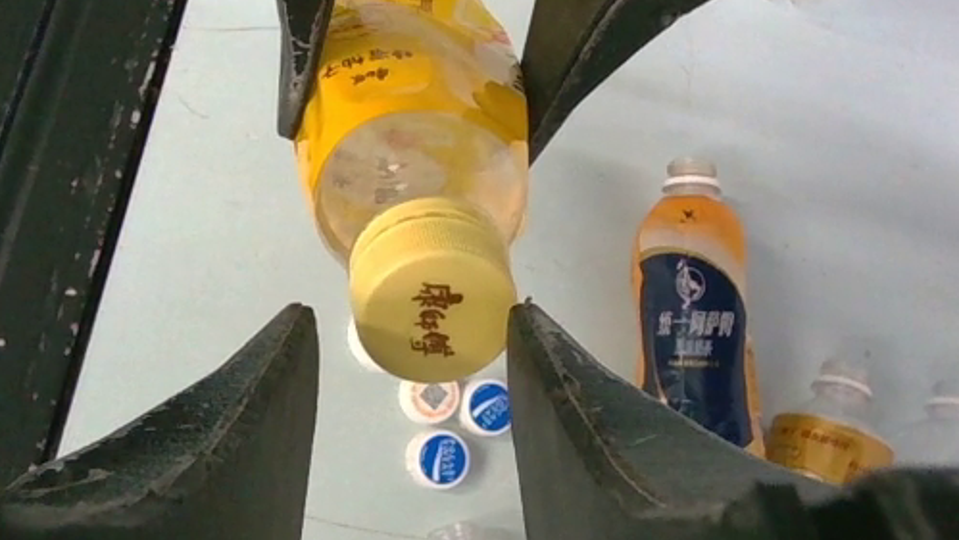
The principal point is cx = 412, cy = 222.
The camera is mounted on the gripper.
In the camera's frame, with x right, y down, z forward, what is the (x, y, z) position of the dark-blue label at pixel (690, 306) in millimetres?
Answer: [145, 44, 430]
